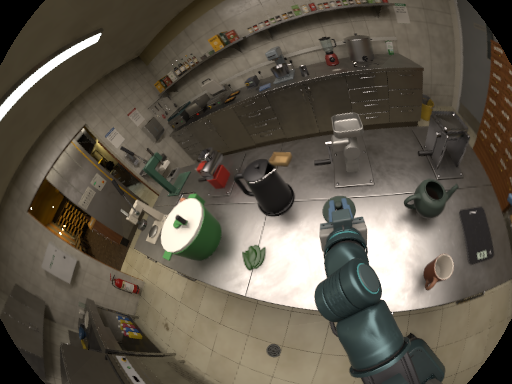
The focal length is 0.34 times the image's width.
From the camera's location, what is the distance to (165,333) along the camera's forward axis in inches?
56.62

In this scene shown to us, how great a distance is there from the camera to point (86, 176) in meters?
2.257

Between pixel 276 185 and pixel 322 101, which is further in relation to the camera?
pixel 322 101

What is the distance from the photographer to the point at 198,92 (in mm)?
2654

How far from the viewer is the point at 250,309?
4.336ft

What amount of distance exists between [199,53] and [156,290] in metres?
3.673

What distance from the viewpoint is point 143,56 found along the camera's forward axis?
2010mm

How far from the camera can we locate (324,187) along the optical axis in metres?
0.723

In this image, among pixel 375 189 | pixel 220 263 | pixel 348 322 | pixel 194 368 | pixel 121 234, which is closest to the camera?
pixel 348 322

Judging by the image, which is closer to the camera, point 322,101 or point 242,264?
point 242,264

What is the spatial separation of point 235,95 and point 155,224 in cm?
192.1

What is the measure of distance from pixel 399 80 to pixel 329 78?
83.4cm

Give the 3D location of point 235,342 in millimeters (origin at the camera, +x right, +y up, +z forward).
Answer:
(-189, -1390, 1152)

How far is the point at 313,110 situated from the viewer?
1841 millimetres

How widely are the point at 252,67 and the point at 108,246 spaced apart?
5.957 metres

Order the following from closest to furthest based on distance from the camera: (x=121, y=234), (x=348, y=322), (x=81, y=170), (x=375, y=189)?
1. (x=348, y=322)
2. (x=375, y=189)
3. (x=81, y=170)
4. (x=121, y=234)

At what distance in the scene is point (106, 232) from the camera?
2.668 m

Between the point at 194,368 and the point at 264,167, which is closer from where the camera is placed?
the point at 264,167

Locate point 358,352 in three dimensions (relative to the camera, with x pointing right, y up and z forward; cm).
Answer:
(10.3, -16.1, 9.5)

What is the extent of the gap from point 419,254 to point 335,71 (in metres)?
1.855

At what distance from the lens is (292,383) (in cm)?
72.6

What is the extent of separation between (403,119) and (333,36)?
4.553ft

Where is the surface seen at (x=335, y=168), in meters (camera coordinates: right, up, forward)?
(0.370, 0.109, 0.738)
